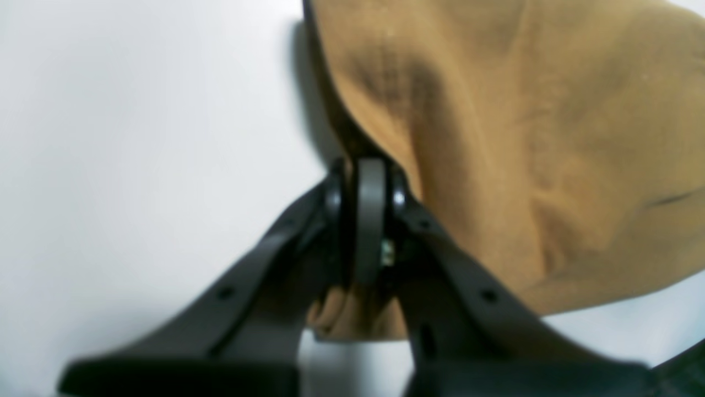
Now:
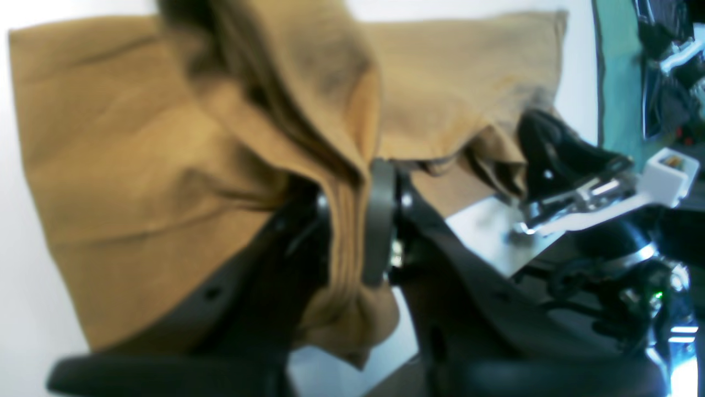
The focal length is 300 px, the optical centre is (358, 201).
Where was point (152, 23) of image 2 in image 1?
out of view
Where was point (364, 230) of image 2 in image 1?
moved
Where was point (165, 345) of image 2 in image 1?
on the gripper
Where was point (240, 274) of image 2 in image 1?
on the gripper
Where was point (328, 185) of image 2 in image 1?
moved
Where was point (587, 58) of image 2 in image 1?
out of view
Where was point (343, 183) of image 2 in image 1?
moved
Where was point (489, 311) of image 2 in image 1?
on the gripper
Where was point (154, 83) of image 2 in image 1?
out of view
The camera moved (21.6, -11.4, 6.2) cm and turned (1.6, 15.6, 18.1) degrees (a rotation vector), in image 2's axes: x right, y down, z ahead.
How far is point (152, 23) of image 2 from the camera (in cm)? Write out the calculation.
Match in image 1: out of view, so can't triangulate
Depth ≈ 12.5 cm
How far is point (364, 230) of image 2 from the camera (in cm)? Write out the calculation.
Match in image 1: it moved, so can't triangulate
Depth ≈ 9.9 cm
